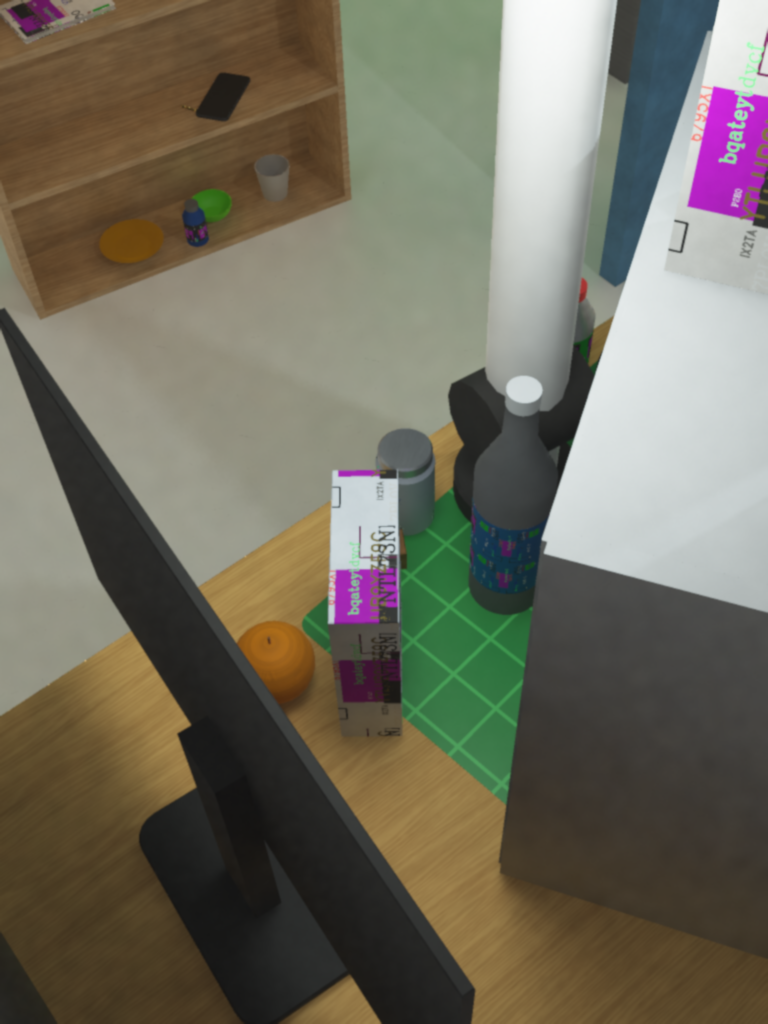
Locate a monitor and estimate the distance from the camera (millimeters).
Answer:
(244, 783), 884 millimeters

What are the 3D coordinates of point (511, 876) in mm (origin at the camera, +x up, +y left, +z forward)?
(-323, -113, 1111)

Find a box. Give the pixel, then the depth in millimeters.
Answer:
(366, 602), 1035 millimeters

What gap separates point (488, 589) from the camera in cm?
124.2

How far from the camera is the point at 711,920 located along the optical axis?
3.409ft

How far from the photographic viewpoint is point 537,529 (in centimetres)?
115.7

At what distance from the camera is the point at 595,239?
2.828 m

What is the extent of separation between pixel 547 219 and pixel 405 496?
1.174 ft

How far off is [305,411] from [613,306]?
712 millimetres

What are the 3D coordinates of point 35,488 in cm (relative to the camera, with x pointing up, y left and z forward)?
(4.6, 68.2, 245.7)

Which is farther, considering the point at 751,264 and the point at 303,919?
the point at 303,919

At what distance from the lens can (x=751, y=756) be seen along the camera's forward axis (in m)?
0.803

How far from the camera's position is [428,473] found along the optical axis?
49.45 inches

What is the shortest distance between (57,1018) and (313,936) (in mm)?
223

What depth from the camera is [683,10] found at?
2.235 meters

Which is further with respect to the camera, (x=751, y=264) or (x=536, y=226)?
(x=536, y=226)

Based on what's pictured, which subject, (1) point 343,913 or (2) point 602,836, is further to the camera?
(2) point 602,836

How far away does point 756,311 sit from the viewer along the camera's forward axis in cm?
80.6

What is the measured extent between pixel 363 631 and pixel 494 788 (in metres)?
0.234
